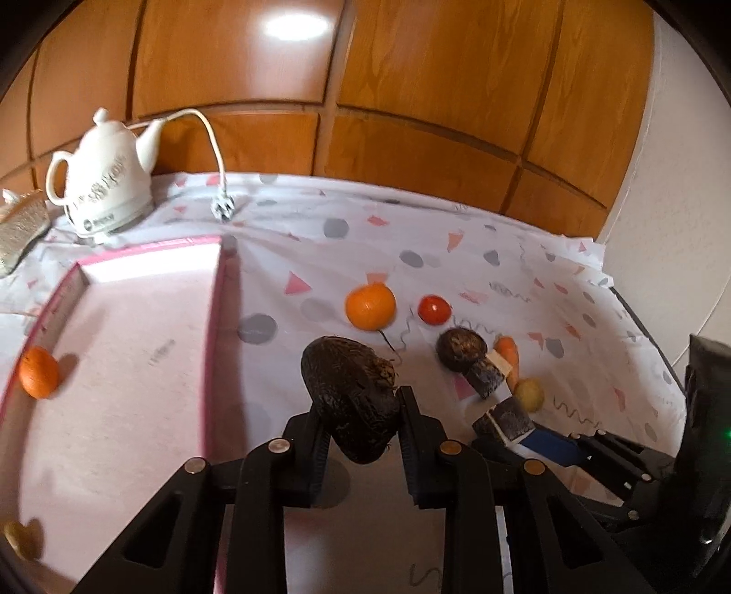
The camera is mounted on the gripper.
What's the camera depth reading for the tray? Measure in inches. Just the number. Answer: 6.7
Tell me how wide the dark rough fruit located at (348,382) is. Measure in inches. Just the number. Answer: 1.2
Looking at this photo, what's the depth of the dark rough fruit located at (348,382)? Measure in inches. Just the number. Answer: 3.7
